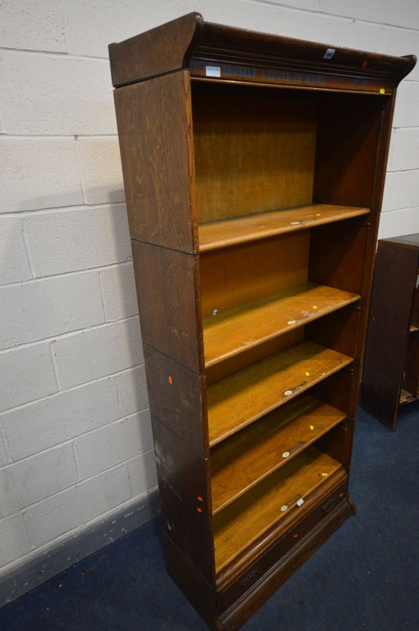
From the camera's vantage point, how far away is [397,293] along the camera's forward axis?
6.95ft

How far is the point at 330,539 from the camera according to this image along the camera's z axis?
1751mm

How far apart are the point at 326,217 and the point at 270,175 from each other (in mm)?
309

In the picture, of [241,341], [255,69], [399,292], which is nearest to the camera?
[255,69]

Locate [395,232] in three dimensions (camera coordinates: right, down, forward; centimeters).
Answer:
(113, -50, 238)

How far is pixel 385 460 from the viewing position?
2139mm

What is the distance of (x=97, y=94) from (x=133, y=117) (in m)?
0.32

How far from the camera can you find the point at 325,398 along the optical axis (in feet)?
5.91

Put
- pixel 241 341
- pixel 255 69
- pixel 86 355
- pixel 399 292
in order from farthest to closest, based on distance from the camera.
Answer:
pixel 399 292 → pixel 86 355 → pixel 241 341 → pixel 255 69

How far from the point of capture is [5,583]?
153 centimetres

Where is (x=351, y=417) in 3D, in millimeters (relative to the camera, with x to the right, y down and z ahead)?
(617, 444, 1711)

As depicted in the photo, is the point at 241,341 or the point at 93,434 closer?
the point at 241,341

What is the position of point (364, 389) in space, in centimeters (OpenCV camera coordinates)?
(98, 47, 249)

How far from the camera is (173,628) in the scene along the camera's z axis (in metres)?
1.44

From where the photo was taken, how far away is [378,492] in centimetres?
196

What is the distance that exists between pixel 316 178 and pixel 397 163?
0.93 m

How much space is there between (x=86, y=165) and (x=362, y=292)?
1.09 m

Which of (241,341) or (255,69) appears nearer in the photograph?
(255,69)

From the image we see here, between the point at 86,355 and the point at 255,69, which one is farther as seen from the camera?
the point at 86,355

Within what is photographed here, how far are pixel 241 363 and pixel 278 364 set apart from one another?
0.54ft

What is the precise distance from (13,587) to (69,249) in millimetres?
1355

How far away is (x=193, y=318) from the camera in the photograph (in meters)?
1.00

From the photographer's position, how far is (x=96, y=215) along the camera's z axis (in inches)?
52.2
